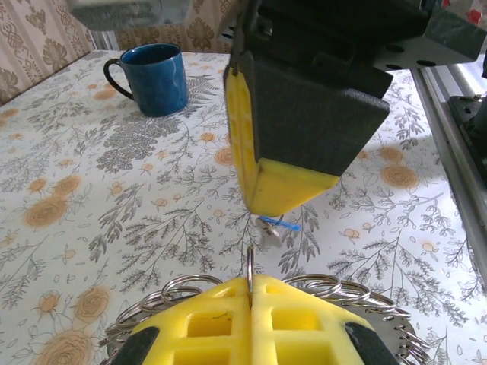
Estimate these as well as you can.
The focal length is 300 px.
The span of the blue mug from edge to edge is 12 centimeters.
